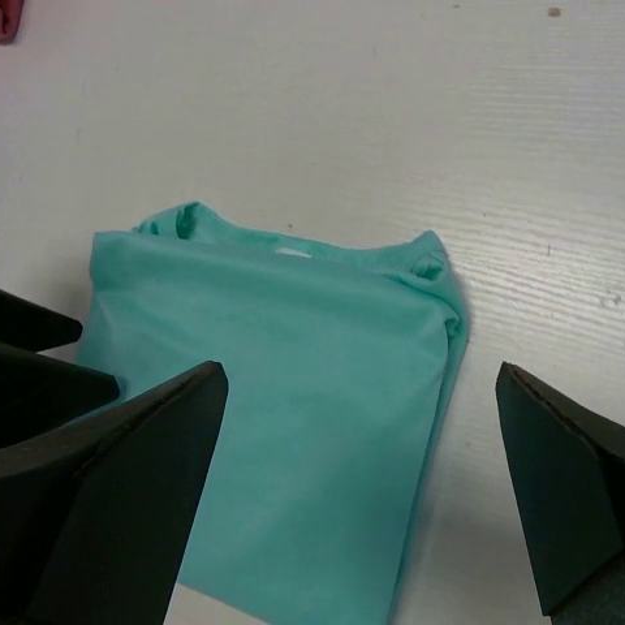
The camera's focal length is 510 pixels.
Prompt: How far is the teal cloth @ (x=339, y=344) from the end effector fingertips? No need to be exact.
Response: About 0.13 m.

